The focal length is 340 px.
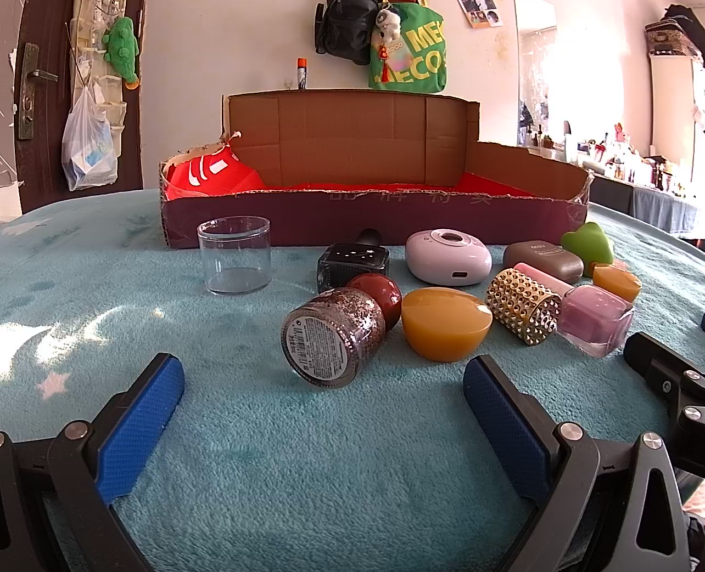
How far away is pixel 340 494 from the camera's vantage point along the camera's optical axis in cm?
7.3

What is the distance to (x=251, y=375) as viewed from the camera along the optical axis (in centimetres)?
11.3

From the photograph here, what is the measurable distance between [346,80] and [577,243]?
1289 millimetres

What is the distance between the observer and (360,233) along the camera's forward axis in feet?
0.77

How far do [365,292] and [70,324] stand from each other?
0.14 meters

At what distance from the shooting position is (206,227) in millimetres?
172

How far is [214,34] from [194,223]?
4.401 feet

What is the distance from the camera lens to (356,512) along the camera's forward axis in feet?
0.23

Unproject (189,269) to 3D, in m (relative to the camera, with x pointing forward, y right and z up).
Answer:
(0.193, -0.101, 0.009)

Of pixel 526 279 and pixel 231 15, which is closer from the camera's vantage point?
pixel 526 279

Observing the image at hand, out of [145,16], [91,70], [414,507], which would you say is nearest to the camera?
[414,507]

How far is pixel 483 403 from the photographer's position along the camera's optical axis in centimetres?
9.5

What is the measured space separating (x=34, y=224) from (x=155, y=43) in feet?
4.01

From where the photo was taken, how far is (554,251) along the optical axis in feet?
0.65

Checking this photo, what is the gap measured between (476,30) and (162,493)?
1.75 metres

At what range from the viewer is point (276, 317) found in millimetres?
151

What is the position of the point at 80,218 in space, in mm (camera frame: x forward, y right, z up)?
(318, -339, 79)

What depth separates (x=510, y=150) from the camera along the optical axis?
0.36 m

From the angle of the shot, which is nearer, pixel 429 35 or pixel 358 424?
pixel 358 424

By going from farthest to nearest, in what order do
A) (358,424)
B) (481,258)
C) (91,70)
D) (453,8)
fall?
1. (453,8)
2. (91,70)
3. (481,258)
4. (358,424)

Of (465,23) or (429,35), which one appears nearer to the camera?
(429,35)

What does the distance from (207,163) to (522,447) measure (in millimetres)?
359

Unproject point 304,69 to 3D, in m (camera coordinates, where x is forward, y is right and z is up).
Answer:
(1.058, -0.163, 0.798)
